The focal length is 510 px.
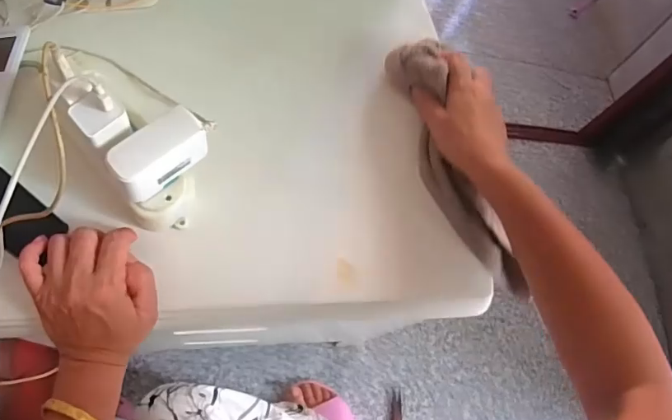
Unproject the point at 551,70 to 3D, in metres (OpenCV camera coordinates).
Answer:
(0.577, -0.382, 1.215)

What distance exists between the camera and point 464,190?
43.4 centimetres

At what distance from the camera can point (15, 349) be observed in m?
0.50

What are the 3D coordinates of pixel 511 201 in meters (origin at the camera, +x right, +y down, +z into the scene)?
(0.135, -0.012, 0.374)

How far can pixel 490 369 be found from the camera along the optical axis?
3.009 ft

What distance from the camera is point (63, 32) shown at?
0.42m

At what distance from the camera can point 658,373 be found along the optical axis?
284mm

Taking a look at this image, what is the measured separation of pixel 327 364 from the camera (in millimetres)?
845

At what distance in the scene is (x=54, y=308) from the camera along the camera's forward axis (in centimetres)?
30.6

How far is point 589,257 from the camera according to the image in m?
0.33

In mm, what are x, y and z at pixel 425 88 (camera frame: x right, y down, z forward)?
(85, -112, 455)

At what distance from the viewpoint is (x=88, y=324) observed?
311 millimetres
